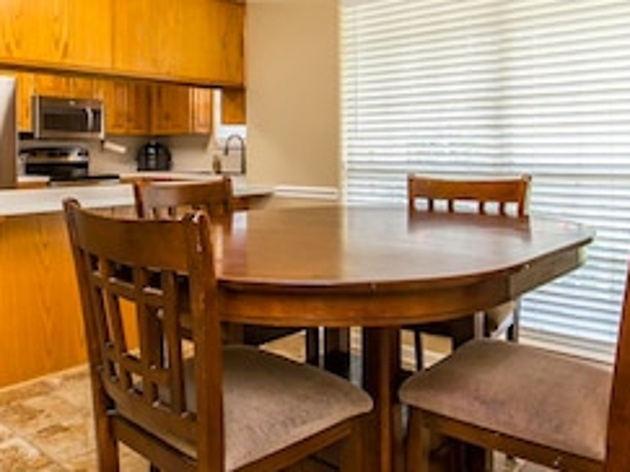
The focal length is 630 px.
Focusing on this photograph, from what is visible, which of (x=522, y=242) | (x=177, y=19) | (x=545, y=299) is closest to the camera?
(x=522, y=242)

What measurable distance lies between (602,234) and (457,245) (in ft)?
4.73

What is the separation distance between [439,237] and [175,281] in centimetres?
99

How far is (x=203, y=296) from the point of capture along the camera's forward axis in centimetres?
109

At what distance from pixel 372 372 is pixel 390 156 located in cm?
215

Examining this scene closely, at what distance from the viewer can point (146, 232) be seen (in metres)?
1.10

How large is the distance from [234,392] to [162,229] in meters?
0.47

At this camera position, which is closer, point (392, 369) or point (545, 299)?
point (392, 369)

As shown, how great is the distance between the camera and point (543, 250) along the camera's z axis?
64.1 inches

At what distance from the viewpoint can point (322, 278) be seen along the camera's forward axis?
125cm

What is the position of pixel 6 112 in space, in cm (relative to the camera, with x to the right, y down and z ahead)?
(-199, -80, 377)

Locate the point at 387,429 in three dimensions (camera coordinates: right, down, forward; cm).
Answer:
(15, 42, 153)

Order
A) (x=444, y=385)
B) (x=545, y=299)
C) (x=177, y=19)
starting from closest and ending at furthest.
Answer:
(x=444, y=385)
(x=545, y=299)
(x=177, y=19)

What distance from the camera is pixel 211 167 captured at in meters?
5.29

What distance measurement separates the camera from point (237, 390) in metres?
1.41

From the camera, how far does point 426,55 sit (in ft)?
10.9

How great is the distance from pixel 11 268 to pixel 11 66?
1074mm

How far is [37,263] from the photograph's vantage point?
116 inches

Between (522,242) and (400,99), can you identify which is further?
(400,99)

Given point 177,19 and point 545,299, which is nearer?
point 545,299

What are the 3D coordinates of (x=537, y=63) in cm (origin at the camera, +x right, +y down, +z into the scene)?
(100, -82, 297)

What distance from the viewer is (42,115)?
14.7 feet

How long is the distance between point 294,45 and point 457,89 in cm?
116
